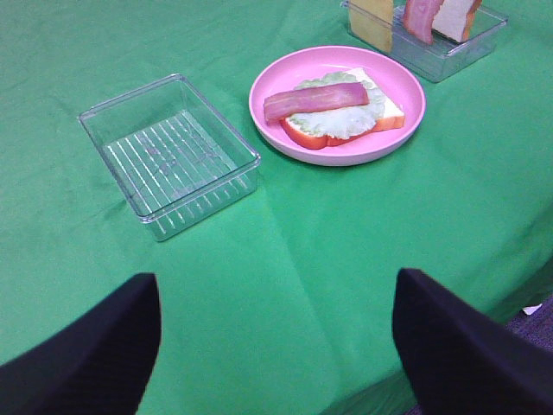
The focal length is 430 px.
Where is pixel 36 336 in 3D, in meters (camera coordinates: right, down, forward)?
(-0.206, 0.128, 0.372)

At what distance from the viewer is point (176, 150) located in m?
0.513

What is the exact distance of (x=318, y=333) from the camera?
0.362 metres

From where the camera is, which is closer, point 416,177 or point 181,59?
point 416,177

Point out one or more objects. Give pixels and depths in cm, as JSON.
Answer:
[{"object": "plate", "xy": [406, 104], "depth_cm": 52.6}]

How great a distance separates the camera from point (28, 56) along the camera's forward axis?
2.192 ft

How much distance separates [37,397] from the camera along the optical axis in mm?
63

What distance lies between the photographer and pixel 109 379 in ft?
0.286

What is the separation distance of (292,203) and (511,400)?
0.387 metres

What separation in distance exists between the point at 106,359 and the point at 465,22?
65.5 centimetres

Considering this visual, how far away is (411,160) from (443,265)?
0.442 ft

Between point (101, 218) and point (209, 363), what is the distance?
0.199m

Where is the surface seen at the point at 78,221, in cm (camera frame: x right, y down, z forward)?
(-20.7, 3.5, 45.1)

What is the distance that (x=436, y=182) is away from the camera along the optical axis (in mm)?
461

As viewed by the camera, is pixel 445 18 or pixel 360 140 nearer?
pixel 360 140

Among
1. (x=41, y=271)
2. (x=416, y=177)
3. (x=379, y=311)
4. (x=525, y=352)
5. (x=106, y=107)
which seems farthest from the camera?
(x=106, y=107)

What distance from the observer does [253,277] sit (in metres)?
0.398

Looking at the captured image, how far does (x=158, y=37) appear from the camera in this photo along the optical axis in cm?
68.5
